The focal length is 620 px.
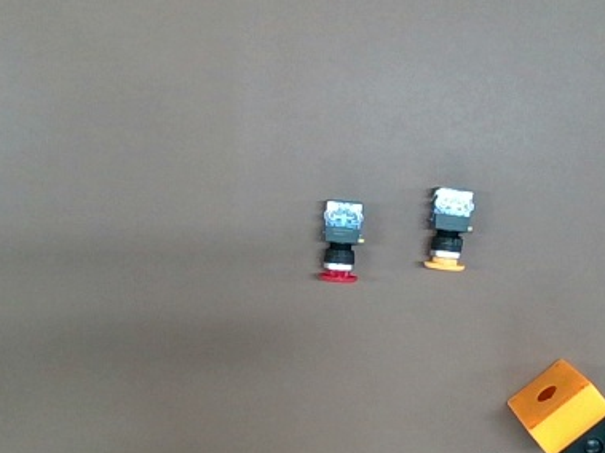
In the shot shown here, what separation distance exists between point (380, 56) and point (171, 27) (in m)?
0.198

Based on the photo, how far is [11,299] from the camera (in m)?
0.626

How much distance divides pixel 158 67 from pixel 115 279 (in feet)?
0.690

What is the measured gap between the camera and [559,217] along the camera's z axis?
0.590m

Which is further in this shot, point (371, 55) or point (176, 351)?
point (176, 351)

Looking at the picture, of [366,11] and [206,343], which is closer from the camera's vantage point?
[366,11]

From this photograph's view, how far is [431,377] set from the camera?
2.011ft

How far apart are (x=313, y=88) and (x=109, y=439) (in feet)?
1.346

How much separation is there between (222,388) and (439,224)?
272 millimetres

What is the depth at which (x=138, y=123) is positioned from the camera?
60.2 centimetres

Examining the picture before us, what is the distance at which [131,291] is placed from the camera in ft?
2.031

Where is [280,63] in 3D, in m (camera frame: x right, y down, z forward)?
(-0.021, -0.154, 0.589)

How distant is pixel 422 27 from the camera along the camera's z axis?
22.77 inches

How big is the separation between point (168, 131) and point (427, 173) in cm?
25.1

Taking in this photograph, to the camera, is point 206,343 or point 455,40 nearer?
point 455,40

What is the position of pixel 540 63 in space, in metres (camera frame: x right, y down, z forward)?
(0.225, -0.155, 0.576)

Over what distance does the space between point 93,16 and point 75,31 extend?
0.022 metres

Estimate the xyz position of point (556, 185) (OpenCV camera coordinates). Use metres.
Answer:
(0.245, -0.039, 0.587)

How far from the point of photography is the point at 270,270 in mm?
610

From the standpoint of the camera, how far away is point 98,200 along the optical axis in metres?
0.612

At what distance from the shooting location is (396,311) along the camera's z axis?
1.994ft
